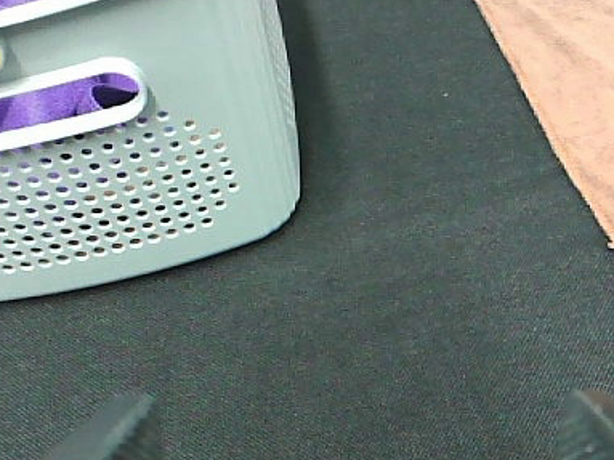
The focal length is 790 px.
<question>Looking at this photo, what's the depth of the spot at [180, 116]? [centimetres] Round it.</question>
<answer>It's roughly 38 centimetres from the lens.</answer>
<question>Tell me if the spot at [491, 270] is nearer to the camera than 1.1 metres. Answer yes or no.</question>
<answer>yes</answer>
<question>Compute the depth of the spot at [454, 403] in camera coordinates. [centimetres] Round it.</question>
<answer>Depth: 40 centimetres.</answer>
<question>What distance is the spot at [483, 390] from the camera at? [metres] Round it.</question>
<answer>Maybe 0.40 metres.</answer>
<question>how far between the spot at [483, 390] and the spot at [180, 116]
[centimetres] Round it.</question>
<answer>About 20 centimetres, straight-line.</answer>
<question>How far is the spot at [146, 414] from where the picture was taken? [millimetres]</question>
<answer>Somewhere near 111 millimetres.</answer>
